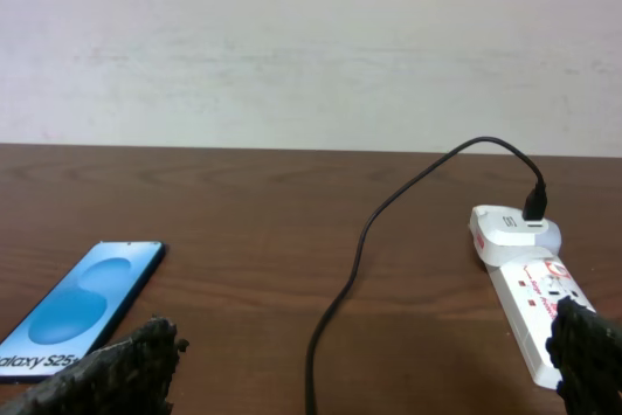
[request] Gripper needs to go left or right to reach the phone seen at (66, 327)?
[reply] Left.
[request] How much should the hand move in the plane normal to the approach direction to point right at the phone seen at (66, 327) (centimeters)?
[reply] 22.2 cm to the left and 13.5 cm down.
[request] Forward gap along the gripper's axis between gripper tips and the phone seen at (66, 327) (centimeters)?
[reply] 15.5 cm.
